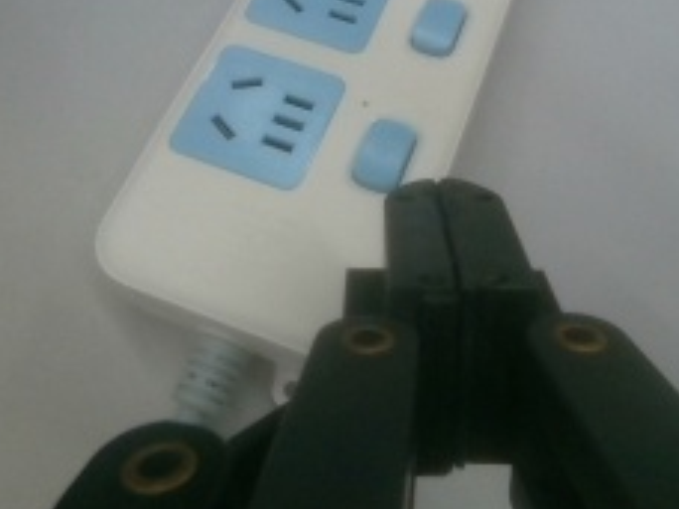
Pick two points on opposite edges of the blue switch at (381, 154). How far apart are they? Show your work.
Real size ≈ 1.1 cm
Edge pixels: (362, 147), (406, 164)
Size in pixels = √((406 - 362)² + (164 - 147)²) = 47 px
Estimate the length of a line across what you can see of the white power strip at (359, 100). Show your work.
Real size ≈ 7.0 cm
Edge pixels: (226, 19), (450, 156)
Size in pixels = √((450 - 226)² + (156 - 19)²) = 263 px
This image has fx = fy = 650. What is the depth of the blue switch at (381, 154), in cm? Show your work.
Depth = focal length × real size / size in pixels = 650 × 1.1 / 47 = 15.2 cm
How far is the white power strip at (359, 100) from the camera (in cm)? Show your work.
Depth = focal length × real size / size in pixels = 650 × 7.0 / 263 = 17.3 cm
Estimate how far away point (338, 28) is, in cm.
17.2
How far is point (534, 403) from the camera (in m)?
0.070
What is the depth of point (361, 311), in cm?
8.5
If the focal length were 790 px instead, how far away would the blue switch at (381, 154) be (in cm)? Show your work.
Depth = focal length × real size / size in pixels = 790 × 1.1 / 47 = 18.5 cm
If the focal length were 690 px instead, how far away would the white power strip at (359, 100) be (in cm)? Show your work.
Depth = focal length × real size / size in pixels = 690 × 7.0 / 263 = 18.4 cm
